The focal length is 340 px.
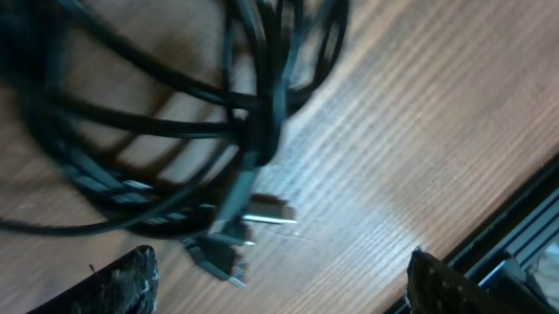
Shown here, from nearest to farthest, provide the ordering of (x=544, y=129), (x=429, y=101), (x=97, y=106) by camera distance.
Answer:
(x=97, y=106) < (x=429, y=101) < (x=544, y=129)

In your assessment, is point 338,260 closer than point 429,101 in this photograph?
No

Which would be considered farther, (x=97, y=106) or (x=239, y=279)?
(x=239, y=279)

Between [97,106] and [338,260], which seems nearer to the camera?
[97,106]

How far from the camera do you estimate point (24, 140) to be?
0.12m

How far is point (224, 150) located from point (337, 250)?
4.05 inches

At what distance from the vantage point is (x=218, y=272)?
0.17 metres

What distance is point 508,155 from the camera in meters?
0.23

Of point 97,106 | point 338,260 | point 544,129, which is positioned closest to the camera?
point 97,106

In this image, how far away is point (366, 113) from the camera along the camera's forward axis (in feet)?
0.57

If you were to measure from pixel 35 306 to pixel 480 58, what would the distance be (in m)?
0.26

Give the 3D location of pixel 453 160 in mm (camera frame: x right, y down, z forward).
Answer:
(112, 2, 215)

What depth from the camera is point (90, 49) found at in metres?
0.12

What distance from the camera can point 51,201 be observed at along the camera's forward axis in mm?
138

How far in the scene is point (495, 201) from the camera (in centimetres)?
25.2

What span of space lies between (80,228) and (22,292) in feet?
0.14

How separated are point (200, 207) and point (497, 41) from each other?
0.18m

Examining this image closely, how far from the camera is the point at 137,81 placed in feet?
0.42

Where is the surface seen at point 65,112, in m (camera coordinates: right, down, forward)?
(-0.075, -0.016, 0.120)

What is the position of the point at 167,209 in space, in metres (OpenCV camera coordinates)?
(-0.047, 0.022, 0.144)

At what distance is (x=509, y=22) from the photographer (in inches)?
7.18

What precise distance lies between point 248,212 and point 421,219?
0.414 ft

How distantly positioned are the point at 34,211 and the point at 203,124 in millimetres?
77
